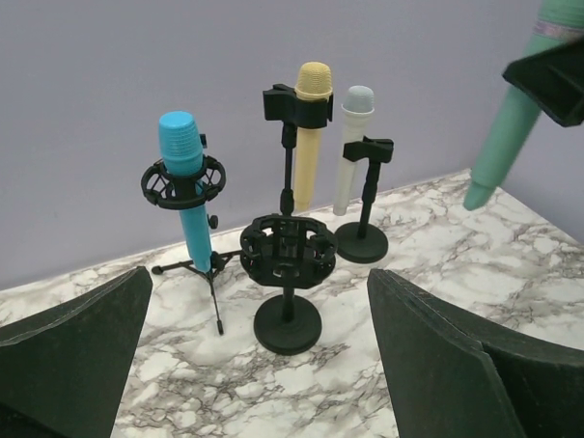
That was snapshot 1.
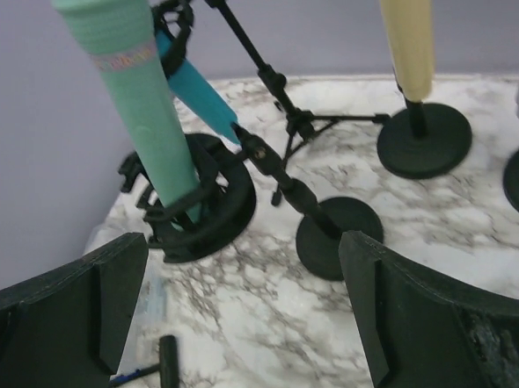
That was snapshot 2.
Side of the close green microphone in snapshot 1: right.
